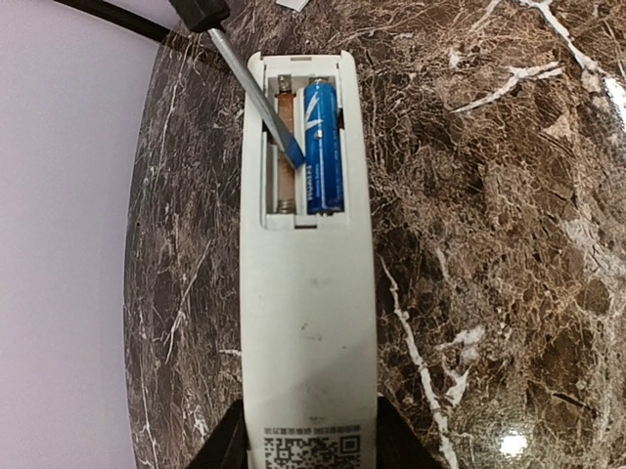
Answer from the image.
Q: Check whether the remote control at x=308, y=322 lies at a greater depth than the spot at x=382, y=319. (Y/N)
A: N
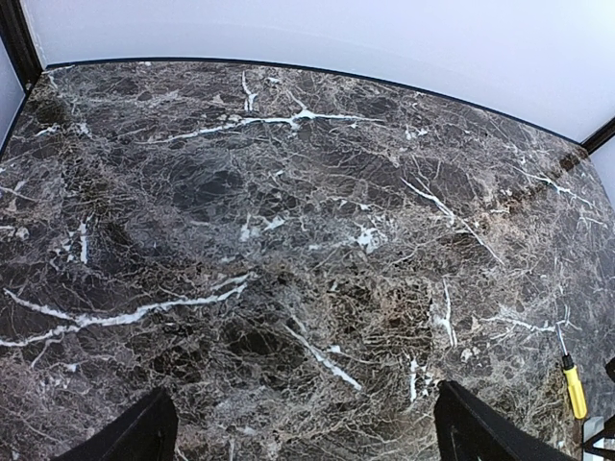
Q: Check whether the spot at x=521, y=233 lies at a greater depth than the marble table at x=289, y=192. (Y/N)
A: Y
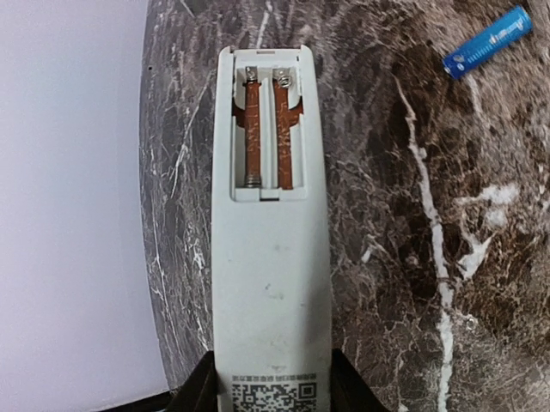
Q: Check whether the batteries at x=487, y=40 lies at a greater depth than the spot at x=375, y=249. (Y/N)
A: N
